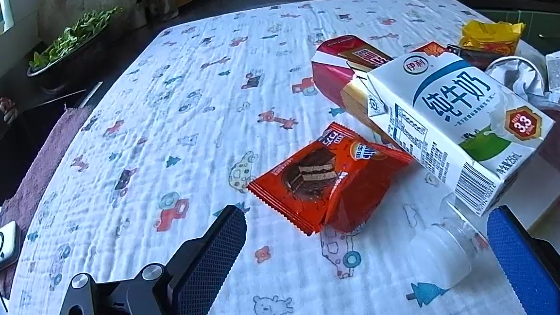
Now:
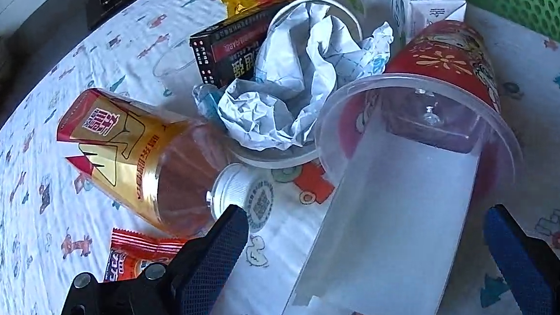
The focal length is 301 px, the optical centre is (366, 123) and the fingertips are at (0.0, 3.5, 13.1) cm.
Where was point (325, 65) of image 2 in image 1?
[523, 95]
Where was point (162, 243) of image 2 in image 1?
[375, 145]
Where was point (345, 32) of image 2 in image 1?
[539, 83]
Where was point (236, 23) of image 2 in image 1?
[465, 51]
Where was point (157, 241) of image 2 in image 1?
[369, 143]
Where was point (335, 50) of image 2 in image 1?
[531, 90]
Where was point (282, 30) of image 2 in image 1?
[501, 69]
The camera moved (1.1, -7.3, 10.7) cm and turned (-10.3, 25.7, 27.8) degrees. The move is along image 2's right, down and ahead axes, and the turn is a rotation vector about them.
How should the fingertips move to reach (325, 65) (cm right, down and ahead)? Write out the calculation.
In image 1: (523, 95)
Lens distortion: too large to triangulate
Estimated depth ≈ 14.3 cm
Right of the camera = (x − centre x) × depth / focal length = (325 − 366) × 14.3 / 301 = -1.9 cm
Down from the camera = (y − centre y) × depth / focal length = (65 − 123) × 14.3 / 301 = -2.8 cm
From the fingertips = (right, down, depth) − fingertips = (-1.9, -2.8, 14.3) − (0.0, 3.5, 13.1) = (-1.9, -6.3, 1.2) cm
Would the fingertips close on that exact spot? no
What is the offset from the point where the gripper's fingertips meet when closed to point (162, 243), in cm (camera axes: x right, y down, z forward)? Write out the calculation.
In image 1: (375, 145)
Lens distortion: too large to triangulate
Estimated depth ≈ 13.6 cm
Right of the camera ≈ -12.0 cm
Down from the camera ≈ 7.1 cm
From the fingertips = (right, down, depth) − fingertips = (-12.0, 7.1, 13.6) − (0.0, 3.5, 13.1) = (-12.0, 3.6, 0.5) cm
Would the fingertips close on that exact spot? no
